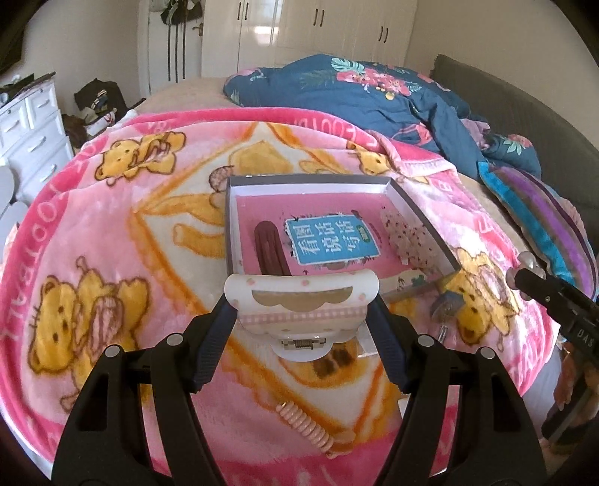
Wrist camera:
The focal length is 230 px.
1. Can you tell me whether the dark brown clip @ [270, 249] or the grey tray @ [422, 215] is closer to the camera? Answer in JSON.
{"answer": "dark brown clip"}
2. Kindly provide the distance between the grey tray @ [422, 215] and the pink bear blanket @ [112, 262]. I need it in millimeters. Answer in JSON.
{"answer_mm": 477}
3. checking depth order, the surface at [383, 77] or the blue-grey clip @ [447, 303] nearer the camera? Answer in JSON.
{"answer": "blue-grey clip @ [447, 303]"}
